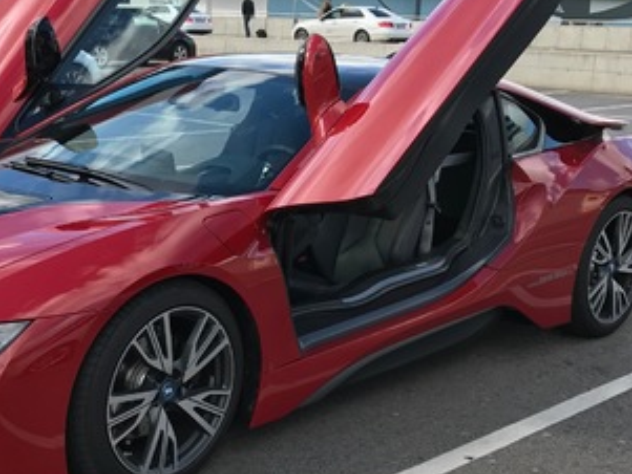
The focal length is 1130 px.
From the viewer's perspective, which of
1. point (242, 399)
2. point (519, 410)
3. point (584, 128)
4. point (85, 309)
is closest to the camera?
point (85, 309)

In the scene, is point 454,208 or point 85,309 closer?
point 85,309

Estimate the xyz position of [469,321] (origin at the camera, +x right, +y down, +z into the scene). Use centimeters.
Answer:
(63, 35, 473)

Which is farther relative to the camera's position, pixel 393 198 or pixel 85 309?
pixel 393 198

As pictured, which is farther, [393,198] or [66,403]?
[393,198]

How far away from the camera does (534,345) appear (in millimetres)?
5421

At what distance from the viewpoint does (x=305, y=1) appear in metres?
61.8

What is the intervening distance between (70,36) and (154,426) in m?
2.74

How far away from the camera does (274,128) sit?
426 centimetres

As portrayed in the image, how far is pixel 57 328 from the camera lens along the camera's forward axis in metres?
3.17

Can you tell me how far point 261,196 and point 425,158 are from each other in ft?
1.88

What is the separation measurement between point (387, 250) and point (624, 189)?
1482 millimetres

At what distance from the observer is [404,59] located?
4057 mm

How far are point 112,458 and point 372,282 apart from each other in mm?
1425

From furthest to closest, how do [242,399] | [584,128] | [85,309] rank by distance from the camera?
[584,128]
[242,399]
[85,309]

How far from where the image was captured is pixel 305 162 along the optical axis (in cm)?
403

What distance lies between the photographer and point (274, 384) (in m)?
3.84

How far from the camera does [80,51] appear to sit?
18.6 ft

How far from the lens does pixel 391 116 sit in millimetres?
3927

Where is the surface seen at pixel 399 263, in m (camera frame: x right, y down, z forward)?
(0.34, 0.11, 4.61)

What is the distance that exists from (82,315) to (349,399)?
63.5 inches

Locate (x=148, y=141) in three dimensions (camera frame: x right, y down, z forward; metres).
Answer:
(-0.65, -0.37, 4.37)

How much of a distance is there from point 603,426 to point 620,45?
32.0m
